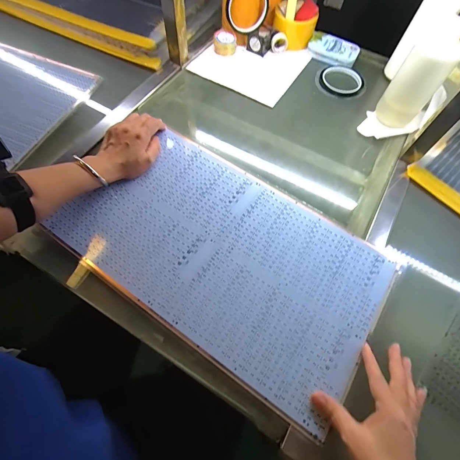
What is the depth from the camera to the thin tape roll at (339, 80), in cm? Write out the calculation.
Edges: (319, 74), (363, 87)
True size across the view: about 9.5 cm
Size in the image = sqrt((363 - 319)^2 + (87 - 74)^2) = 46 px
Focal length: about 270 px
Depth = focal length * true size / size in the image = 270 * 9.5 / 46 = 55.8 cm
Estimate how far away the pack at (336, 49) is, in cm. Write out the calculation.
Edges: (308, 42), (356, 59)
True size across the view: about 11.2 cm
Size in the image = sqrt((356 - 308)^2 + (59 - 42)^2) = 51 px
Depth = focal length * true size / size in the image = 270 * 11.2 / 51 = 59.3 cm
